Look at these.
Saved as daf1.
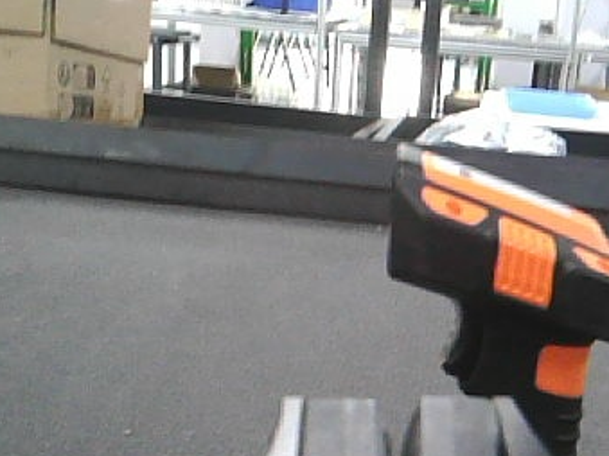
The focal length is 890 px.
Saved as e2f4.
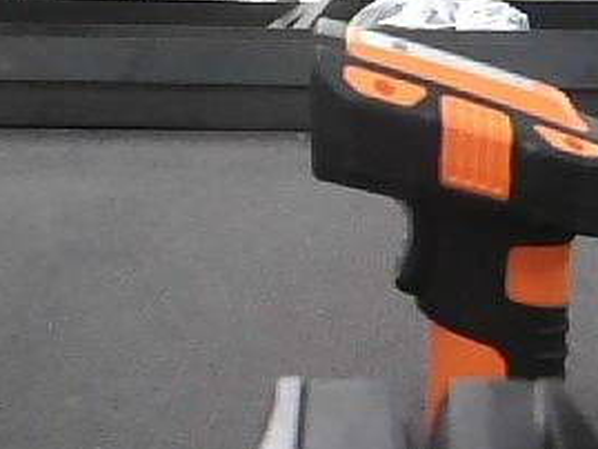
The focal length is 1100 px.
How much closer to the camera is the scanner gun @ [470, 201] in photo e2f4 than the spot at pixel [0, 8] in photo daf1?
694mm.
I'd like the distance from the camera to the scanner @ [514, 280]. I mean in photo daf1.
298mm.
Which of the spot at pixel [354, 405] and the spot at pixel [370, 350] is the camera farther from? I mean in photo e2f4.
The spot at pixel [370, 350].
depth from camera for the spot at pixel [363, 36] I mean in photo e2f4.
326mm.
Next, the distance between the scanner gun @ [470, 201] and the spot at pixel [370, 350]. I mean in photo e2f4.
248mm.
